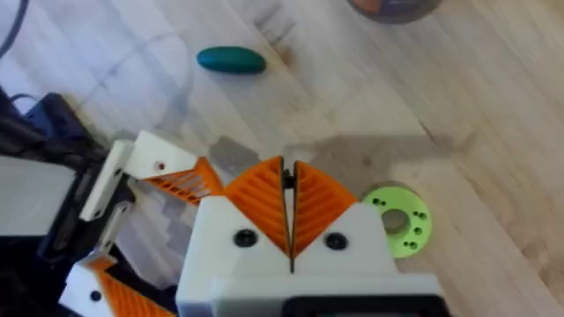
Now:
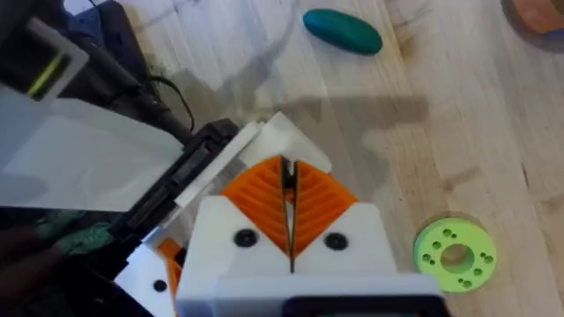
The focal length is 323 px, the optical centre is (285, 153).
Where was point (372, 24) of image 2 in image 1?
[252, 48]
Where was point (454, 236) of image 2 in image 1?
[383, 203]
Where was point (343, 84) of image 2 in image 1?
[248, 102]
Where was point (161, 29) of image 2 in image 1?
[94, 102]
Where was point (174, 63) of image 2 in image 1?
[111, 126]
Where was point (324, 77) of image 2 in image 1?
[231, 101]
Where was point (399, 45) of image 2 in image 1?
[281, 57]
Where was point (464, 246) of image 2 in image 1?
[398, 210]
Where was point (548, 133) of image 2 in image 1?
[432, 89]
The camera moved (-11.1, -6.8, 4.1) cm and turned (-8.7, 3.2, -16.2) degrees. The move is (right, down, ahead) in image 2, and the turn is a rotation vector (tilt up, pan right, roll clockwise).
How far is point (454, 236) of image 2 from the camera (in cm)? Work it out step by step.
In image 1: (383, 203)
Lens distortion: small
Corrected for the turn = (383, 203) rotated by (8.7, -3.2, 16.2) degrees = (352, 176)
Disparity in x = 352 - 454 = -102 px
Pixels from centre = 352 - 285 = 67 px
Depth = (focal length * move right - pixels from centre * move ahead) / disparity = (323 * (-11.1) - 67 * 4.1) / (-102) = (-3585.3 - 274.7) / (-102) = -3860 / (-102) = 37.8 cm
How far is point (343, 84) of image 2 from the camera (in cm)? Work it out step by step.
In image 1: (248, 102)
Lens distortion: small
Corrected for the turn = (248, 102) rotated by (8.7, -3.2, 16.2) degrees = (252, 39)
Disparity in x = 252 - 343 = -91 px
Pixels from centre = 252 - 285 = -33 px
Depth = (focal length * move right - pixels from centre * move ahead) / disparity = (323 * (-11.1) - (-33) * 4.1) / (-91) = (-3585.3 - (-135.3)) / (-91) = -3450 / (-91) = 37.9 cm
